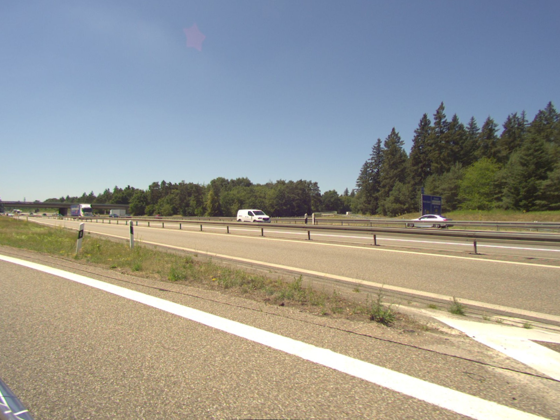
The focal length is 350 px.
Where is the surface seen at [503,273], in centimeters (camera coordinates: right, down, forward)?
(506, 139, 807)

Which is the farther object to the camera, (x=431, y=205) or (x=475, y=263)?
(x=431, y=205)

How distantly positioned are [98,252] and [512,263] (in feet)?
38.1

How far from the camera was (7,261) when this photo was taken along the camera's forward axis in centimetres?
926

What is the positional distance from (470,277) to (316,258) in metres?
4.14

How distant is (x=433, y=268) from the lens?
8.68m

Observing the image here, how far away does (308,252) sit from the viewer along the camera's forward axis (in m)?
12.0

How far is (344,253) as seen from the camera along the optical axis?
39.6 ft

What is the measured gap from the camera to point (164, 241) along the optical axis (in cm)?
1751

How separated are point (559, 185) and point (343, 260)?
271 feet

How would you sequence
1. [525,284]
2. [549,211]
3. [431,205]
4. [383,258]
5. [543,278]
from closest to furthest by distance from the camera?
[525,284], [543,278], [383,258], [431,205], [549,211]

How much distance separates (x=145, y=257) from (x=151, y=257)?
155 mm

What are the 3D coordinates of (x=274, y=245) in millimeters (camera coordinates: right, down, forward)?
(-243, 1491, 15187)

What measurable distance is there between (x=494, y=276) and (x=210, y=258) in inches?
296

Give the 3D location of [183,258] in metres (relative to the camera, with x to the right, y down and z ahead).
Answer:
(-2.84, 1.38, 10.13)

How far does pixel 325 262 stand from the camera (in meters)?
9.74

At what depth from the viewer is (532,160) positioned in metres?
75.9

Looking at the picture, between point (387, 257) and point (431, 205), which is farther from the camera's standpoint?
point (431, 205)

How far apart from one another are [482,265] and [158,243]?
1330 centimetres

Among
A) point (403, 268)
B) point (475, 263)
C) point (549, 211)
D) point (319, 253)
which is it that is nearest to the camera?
point (403, 268)

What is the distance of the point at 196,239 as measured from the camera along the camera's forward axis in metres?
19.3

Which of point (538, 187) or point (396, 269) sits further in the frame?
point (538, 187)

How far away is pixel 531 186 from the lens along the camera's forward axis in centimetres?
7410
